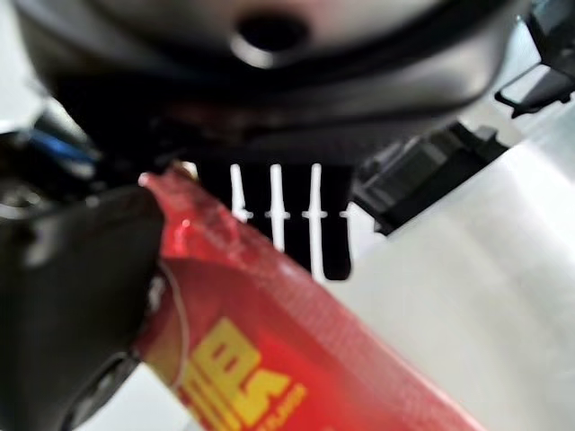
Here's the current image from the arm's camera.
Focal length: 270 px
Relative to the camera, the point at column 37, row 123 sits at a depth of 61 millimetres.
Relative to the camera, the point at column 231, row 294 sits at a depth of 77 millimetres.
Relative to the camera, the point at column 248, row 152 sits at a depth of 66 millimetres.
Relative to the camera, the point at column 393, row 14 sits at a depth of 42 millimetres.
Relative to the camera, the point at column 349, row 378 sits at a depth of 69 millimetres.
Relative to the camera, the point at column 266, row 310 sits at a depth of 75 millimetres.
